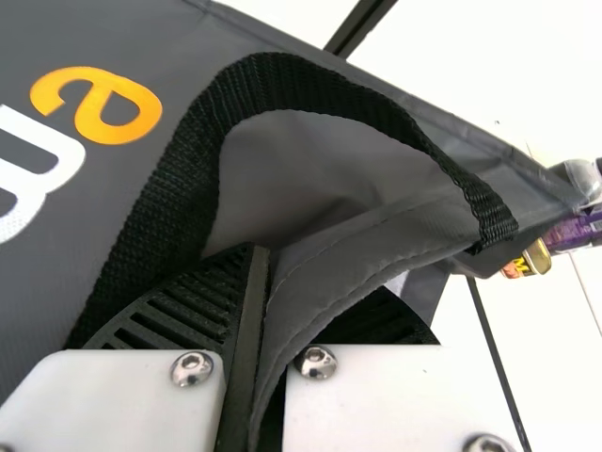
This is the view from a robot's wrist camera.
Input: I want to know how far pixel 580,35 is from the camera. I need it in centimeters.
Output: That's 50.7 cm.
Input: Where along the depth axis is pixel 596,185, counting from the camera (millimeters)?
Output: The camera is 479 mm from pixel 596,185.
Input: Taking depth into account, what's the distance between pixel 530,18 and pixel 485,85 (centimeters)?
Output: My estimate is 13.5 cm.
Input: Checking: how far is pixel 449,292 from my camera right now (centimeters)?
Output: Pixel 449,292 sits about 46.8 cm away.
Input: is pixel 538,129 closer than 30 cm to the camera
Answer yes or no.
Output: no
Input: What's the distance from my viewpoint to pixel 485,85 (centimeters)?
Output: Maybe 57.9 cm.
